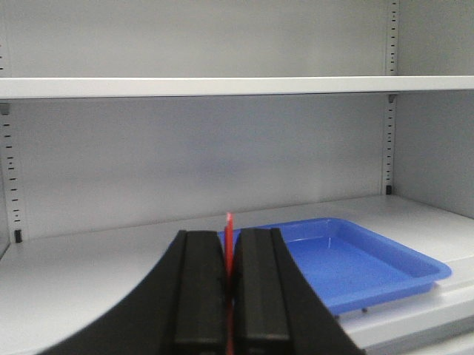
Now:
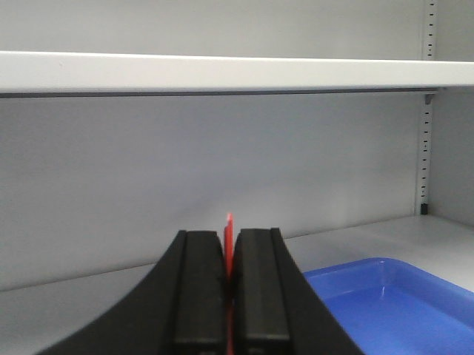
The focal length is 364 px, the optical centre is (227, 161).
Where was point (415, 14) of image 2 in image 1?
[379, 29]
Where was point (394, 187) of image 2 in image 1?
[362, 171]
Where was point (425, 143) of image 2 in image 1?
[389, 134]
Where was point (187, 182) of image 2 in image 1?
[190, 162]
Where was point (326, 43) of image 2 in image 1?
[302, 54]
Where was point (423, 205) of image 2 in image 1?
[388, 186]
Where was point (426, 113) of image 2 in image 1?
[390, 110]
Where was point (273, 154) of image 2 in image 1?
[258, 142]
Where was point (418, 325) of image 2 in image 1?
[343, 258]
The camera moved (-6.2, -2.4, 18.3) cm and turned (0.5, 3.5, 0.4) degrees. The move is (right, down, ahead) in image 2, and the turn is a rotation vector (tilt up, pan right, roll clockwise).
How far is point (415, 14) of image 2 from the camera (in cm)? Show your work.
Match in image 1: (379, 29)
Lens distortion: small
Corrected for the turn = (379, 29) rotated by (-0.5, -3.5, -0.4) degrees = (352, 35)
Disparity in x = 352 - 415 = -63 px
Pixels from centre = 352 - 227 = 125 px
Depth = (focal length * move right - pixels from centre * move ahead) / disparity = (364 * (-6.2) - 125 * 18.3) / (-63) = (-2256.8 - 2287.5) / (-63) = -4544.3 / (-63) = 72.1 cm
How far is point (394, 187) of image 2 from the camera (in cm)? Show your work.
Match in image 1: (362, 171)
Lens distortion: small
Corrected for the turn = (362, 171) rotated by (-0.5, -3.5, -0.4) degrees = (337, 173)
Disparity in x = 337 - 394 = -57 px
Pixels from centre = 337 - 227 = 110 px
Depth = (focal length * move right - pixels from centre * move ahead) / disparity = (364 * (-6.2) - 110 * 18.3) / (-57) = (-2256.8 - 2013) / (-57) = -4269.8 / (-57) = 74.9 cm
